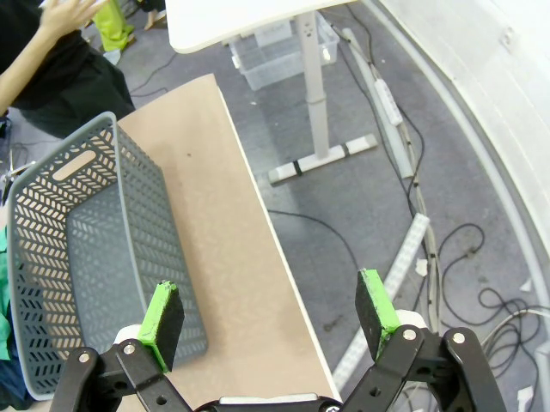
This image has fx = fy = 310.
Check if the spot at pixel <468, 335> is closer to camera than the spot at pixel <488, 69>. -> Yes
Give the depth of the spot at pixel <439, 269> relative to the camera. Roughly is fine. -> 113cm
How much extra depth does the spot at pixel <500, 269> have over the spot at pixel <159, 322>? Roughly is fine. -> 95cm
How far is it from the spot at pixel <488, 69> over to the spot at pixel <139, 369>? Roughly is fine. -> 140cm
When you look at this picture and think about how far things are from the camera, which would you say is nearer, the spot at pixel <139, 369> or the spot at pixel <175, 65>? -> The spot at pixel <139, 369>
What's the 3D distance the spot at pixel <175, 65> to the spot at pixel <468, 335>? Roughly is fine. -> 205cm
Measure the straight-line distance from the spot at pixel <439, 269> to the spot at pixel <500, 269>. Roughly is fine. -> 29cm
